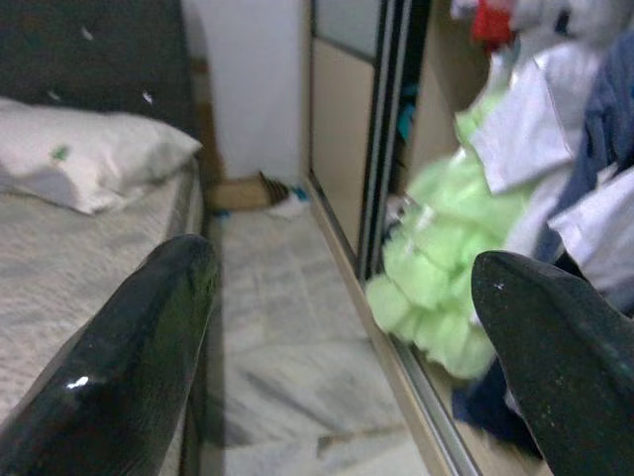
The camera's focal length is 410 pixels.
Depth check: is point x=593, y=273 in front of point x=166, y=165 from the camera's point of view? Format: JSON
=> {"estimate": true}
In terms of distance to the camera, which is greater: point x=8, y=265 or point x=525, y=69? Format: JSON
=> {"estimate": "point x=8, y=265"}
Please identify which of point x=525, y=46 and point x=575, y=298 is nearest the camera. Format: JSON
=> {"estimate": "point x=575, y=298"}
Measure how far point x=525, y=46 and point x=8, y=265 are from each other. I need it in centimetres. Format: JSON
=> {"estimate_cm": 97.7}
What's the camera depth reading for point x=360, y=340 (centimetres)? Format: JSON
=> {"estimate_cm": 112.6}
